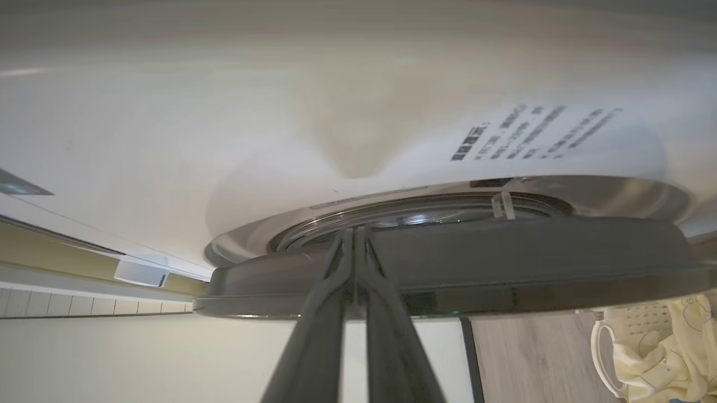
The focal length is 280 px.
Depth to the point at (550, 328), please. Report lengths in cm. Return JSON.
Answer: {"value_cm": 67.8}
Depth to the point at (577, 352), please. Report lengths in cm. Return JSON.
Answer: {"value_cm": 60.0}
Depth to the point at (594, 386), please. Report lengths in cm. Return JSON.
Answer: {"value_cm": 55.9}
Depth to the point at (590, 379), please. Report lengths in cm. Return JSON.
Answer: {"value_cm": 57.0}
